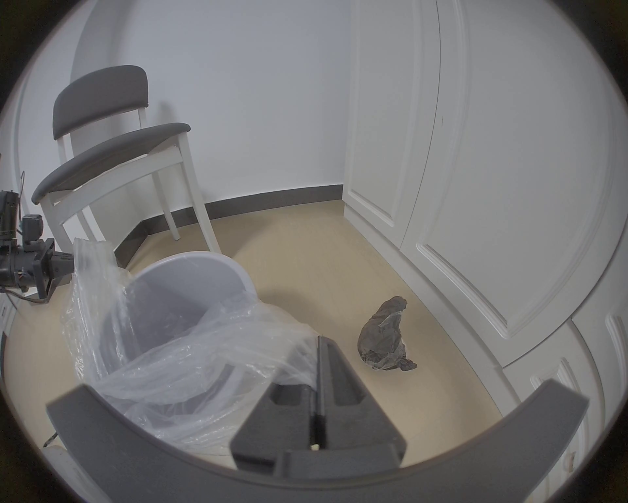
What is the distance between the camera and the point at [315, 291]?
46.5 cm
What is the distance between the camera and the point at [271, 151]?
71.1 cm
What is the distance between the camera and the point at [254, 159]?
71.0 cm
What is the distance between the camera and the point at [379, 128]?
41.2 cm
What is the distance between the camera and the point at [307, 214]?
82.9 cm
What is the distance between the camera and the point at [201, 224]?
42.9 cm
